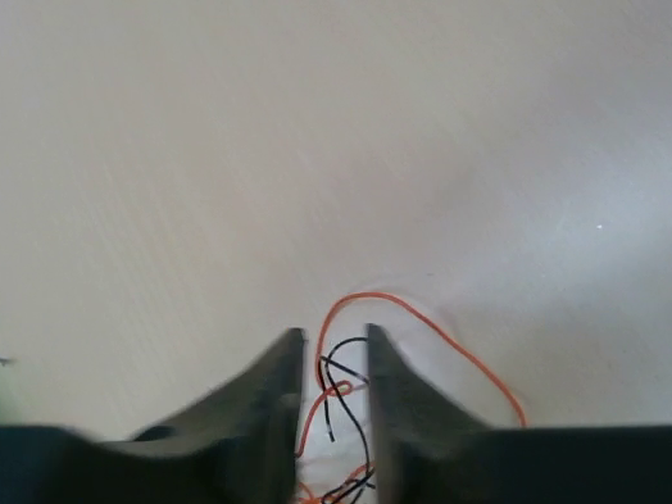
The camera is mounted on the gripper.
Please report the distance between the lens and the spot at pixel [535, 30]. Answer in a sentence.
The range from the camera to the spot at pixel [535, 30] is 0.210 m.
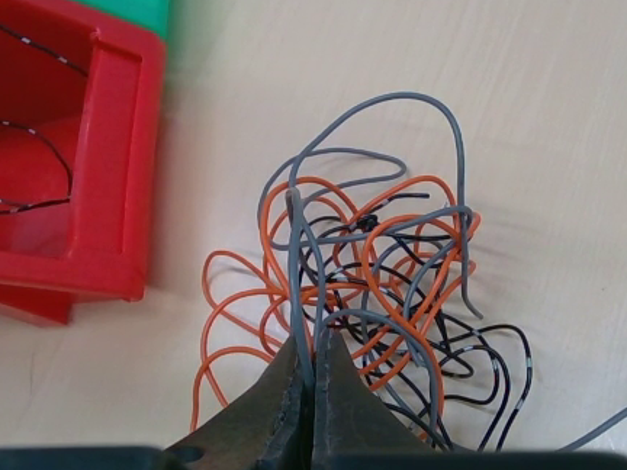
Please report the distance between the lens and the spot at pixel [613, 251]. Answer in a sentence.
The range from the camera to the spot at pixel [613, 251] is 0.195 m.
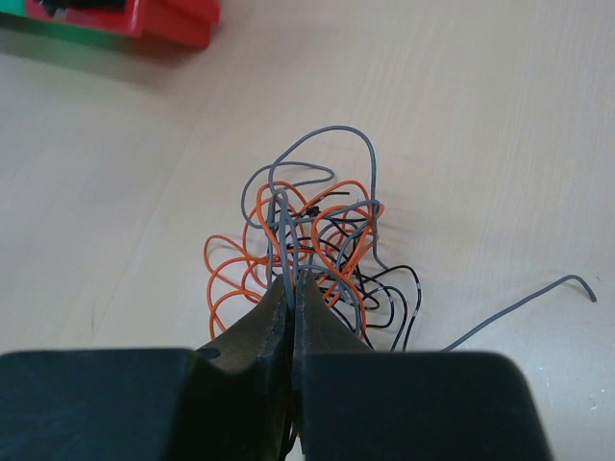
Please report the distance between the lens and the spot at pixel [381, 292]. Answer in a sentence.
The range from the camera to the spot at pixel [381, 292] is 0.204 m.
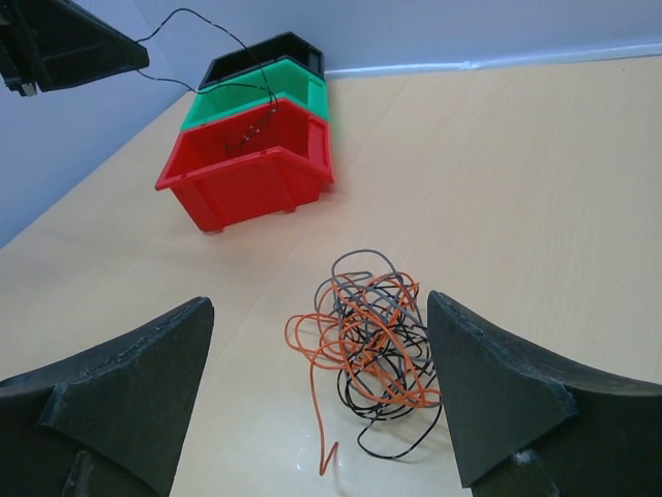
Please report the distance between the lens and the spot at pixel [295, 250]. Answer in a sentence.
The range from the camera to the spot at pixel [295, 250] is 0.409 m.
